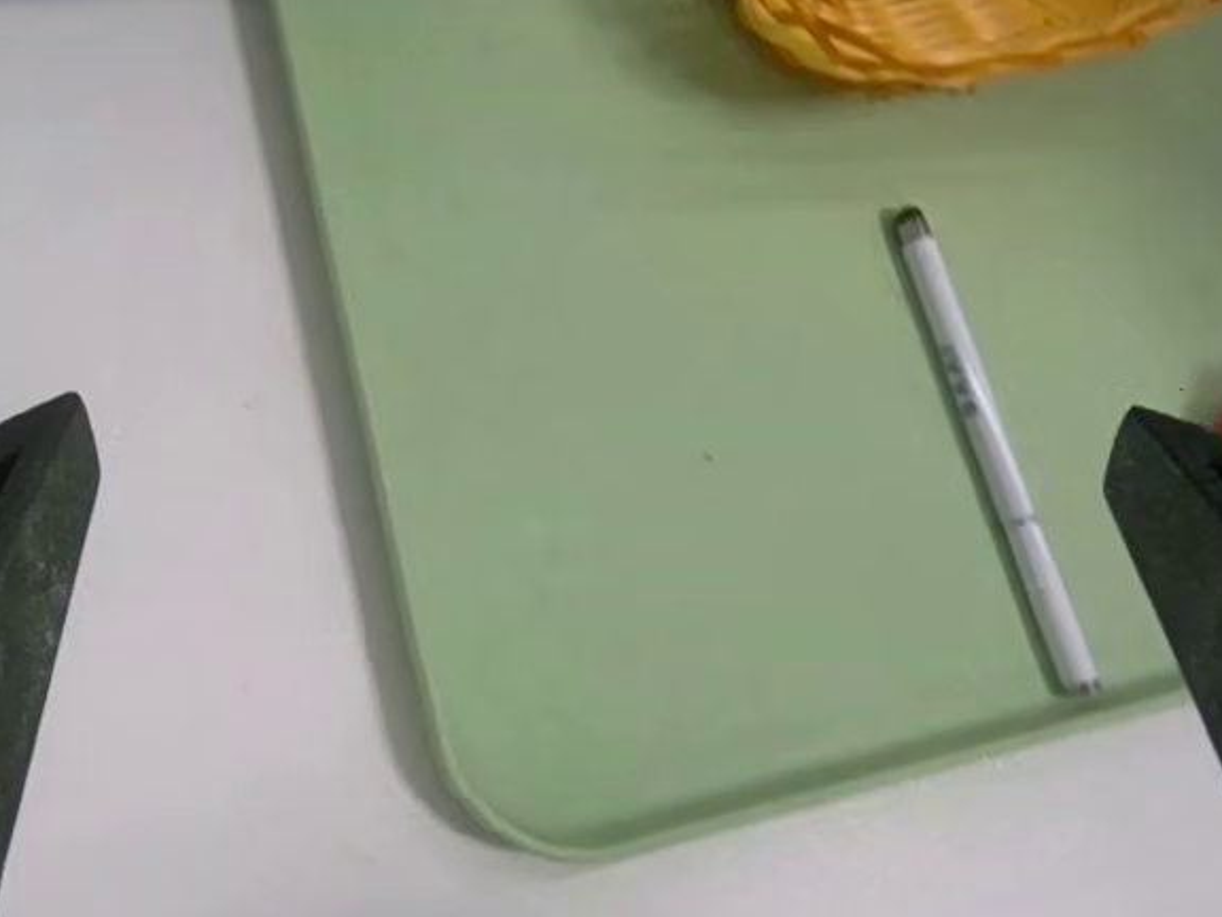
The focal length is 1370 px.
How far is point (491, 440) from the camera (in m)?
0.329
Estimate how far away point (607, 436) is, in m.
0.338
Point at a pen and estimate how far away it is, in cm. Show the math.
Position in the image: (989, 444)
Edge pixels: (902, 209), (1083, 692)
Size in pixels = √((1083 - 902)² + (692 - 209)²) = 516 px
Real size ≈ 13.8 cm
Depth = focal length · real size / size in pixels = 1370 · 13.8 / 516 = 36.6 cm
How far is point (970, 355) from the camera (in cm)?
36.9
